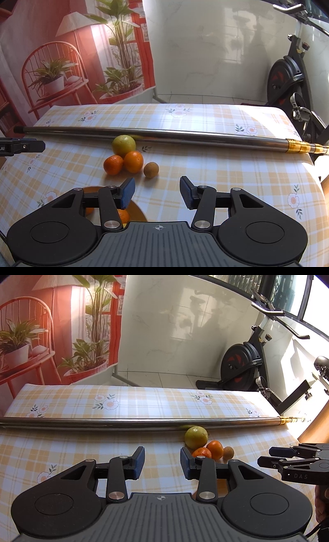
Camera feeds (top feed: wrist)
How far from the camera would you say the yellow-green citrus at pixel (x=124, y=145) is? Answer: The depth is 0.280 metres.
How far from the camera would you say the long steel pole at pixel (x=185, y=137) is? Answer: The depth is 0.288 metres.
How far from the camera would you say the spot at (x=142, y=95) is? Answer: The depth is 1.161 metres.
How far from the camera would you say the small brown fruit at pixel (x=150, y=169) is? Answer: The depth is 0.252 metres.
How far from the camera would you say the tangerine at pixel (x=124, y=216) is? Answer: The depth is 0.187 metres.
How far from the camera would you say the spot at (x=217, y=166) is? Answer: The depth is 0.256 metres.
